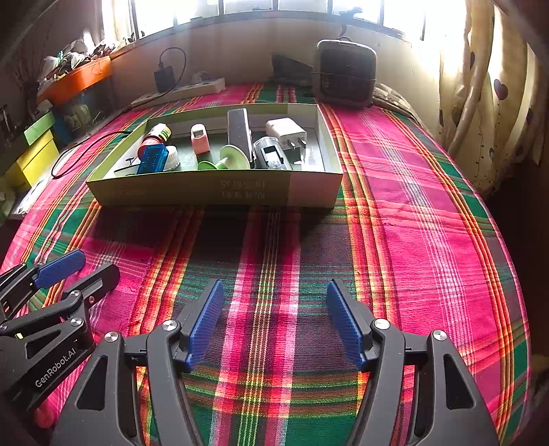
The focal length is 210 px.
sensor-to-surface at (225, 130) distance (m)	0.25
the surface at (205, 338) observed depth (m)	0.08
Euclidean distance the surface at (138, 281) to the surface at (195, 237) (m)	0.06
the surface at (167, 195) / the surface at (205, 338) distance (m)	0.12
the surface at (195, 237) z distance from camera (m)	0.15
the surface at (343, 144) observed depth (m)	0.23
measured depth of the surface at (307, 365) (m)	0.10
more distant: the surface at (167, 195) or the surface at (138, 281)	surface at (167, 195)
